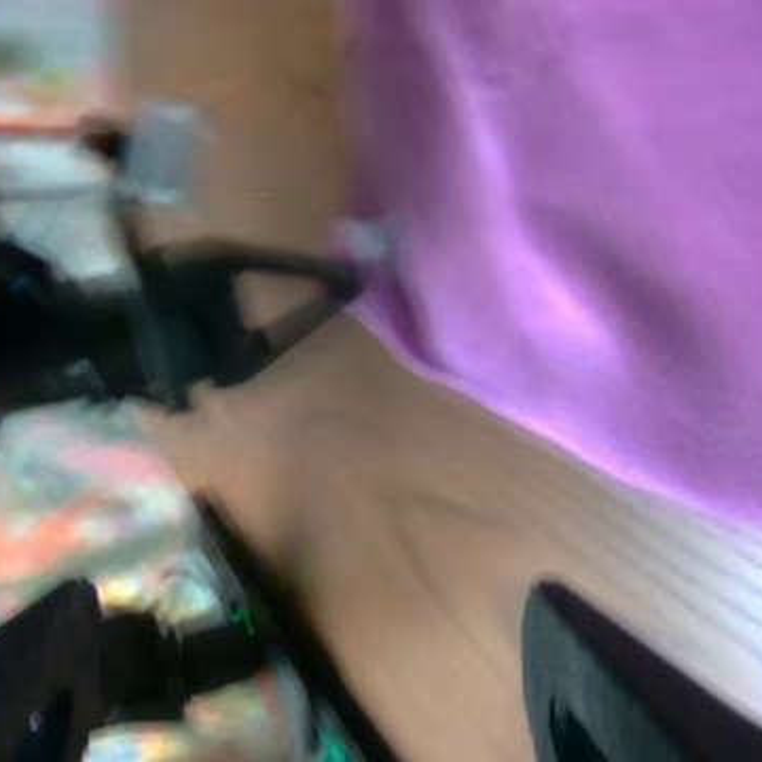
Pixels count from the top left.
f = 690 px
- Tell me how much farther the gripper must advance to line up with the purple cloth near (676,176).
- 13.4 cm
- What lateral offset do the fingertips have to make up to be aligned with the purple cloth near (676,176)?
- 10.7 cm right
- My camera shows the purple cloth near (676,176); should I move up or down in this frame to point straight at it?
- up
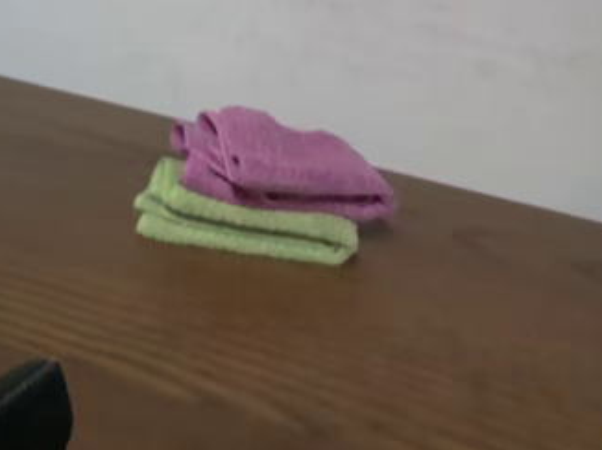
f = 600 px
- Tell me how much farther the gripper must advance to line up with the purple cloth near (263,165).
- 31.7 cm
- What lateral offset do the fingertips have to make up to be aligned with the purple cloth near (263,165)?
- 5.3 cm left
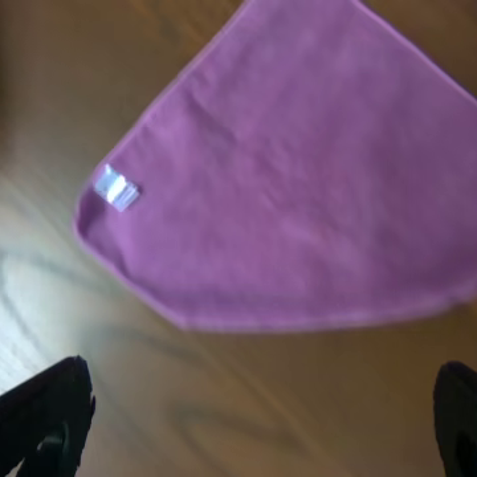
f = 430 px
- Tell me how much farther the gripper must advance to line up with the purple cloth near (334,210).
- 26.0 cm
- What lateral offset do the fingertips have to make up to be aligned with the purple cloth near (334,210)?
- 6.1 cm right
